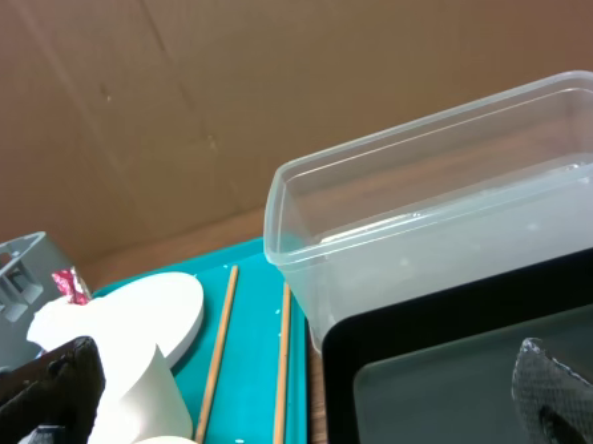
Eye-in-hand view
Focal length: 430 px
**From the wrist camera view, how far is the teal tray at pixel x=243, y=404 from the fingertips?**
0.264 m

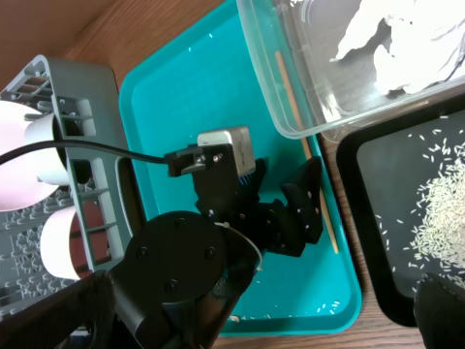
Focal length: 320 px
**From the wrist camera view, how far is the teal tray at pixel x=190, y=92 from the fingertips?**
0.394 m

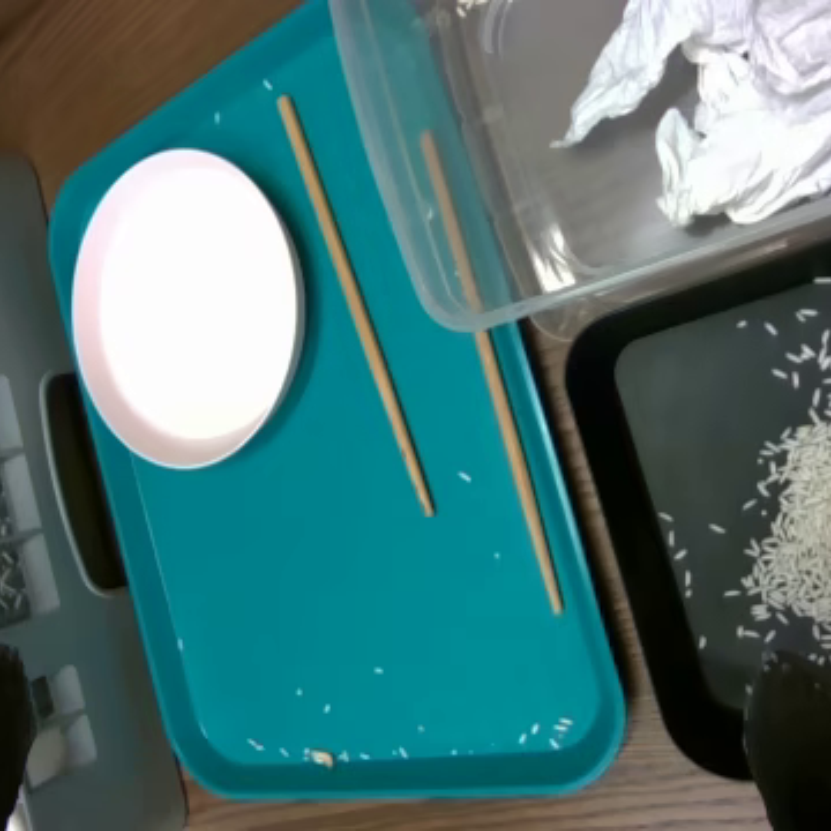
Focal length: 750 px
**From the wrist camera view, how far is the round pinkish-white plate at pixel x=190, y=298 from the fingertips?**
0.399 m

